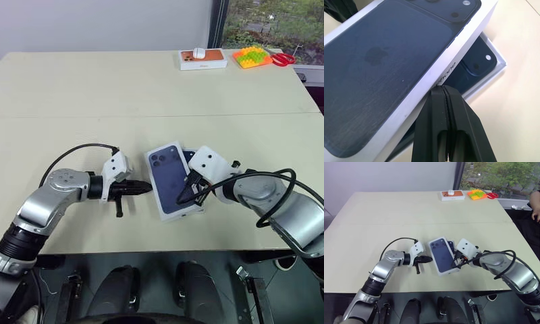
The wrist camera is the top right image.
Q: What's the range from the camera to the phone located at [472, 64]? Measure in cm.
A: roughly 14.0 cm
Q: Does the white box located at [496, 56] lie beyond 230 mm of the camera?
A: nope
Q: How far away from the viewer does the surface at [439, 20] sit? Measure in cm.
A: roughly 10.5 cm
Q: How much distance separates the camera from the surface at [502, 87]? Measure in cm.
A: roughly 14.6 cm
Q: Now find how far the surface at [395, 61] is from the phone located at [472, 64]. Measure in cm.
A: roughly 8.5 cm
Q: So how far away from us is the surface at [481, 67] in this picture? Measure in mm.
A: roughly 140 mm
